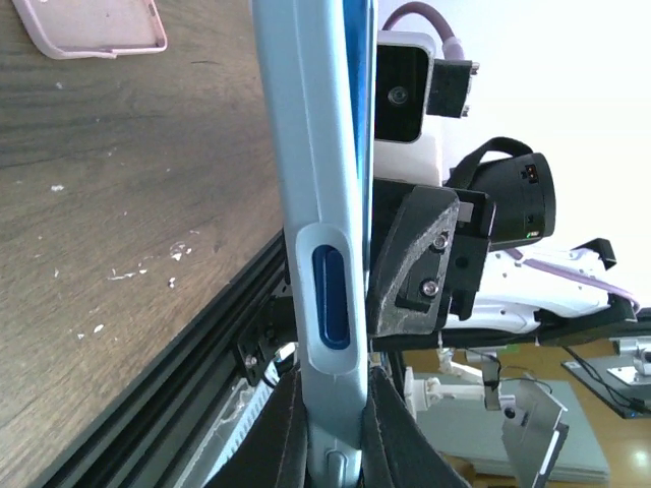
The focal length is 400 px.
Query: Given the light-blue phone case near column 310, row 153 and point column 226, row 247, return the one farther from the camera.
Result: Point column 226, row 247.
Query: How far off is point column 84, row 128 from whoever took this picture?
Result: 30.7 centimeters.
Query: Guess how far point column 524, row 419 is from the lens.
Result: 87.8 centimeters.
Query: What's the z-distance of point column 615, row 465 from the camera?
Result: 319.8 centimeters.
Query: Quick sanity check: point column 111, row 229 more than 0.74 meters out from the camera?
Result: No.
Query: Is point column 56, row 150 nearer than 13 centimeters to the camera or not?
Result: No.
